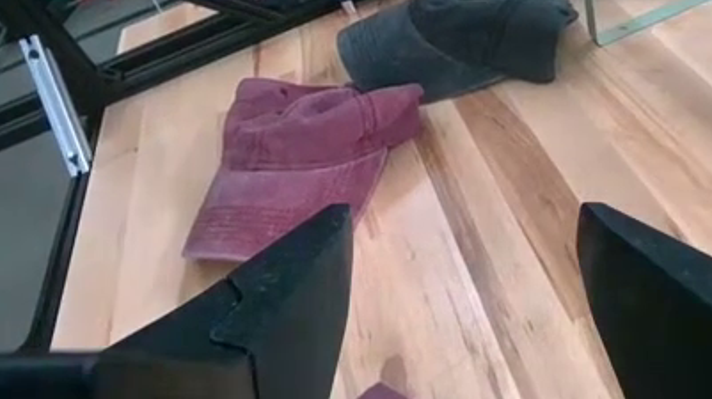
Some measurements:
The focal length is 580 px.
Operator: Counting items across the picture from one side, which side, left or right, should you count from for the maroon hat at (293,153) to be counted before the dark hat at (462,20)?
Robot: Left
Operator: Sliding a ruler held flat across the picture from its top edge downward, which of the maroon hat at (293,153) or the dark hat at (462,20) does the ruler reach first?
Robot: The dark hat
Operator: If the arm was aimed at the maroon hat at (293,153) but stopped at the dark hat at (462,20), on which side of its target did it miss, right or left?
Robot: Right
